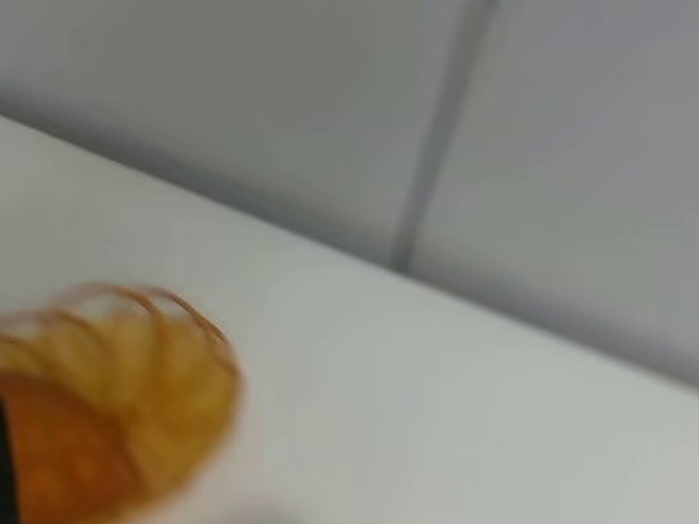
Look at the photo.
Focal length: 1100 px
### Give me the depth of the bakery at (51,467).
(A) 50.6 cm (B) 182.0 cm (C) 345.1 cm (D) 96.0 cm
A

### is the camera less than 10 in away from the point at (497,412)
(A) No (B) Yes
A

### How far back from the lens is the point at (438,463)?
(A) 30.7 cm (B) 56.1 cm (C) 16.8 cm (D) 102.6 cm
B

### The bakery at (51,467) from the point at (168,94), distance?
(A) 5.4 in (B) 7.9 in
B

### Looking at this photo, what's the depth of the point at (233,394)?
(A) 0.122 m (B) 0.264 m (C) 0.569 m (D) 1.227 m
C

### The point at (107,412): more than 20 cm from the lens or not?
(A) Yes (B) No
A

